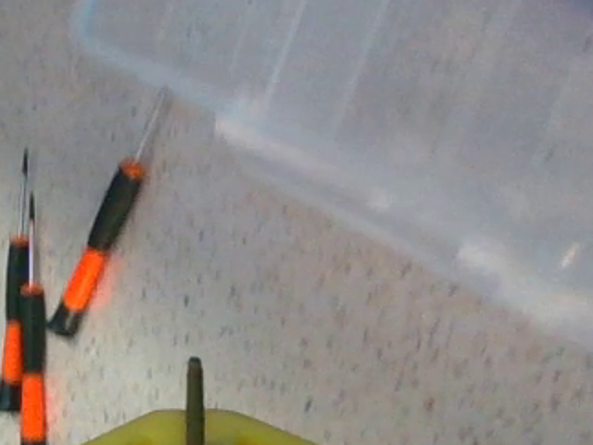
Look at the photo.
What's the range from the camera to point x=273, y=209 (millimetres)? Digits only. 280
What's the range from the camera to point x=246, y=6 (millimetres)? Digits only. 297
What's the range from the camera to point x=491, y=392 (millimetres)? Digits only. 225
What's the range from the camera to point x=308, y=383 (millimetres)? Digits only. 265
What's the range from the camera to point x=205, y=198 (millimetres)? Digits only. 303
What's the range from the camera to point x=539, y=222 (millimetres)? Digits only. 219
